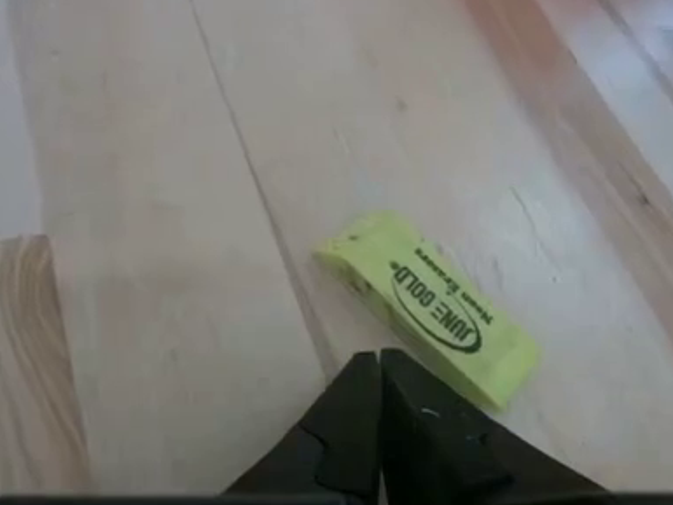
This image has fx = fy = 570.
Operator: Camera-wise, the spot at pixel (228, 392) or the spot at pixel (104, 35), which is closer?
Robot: the spot at pixel (228, 392)
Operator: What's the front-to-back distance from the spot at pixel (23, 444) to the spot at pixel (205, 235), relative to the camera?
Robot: 2.8cm
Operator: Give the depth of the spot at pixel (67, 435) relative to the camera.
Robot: 9.0cm
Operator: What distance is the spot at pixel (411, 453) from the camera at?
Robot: 7.8cm
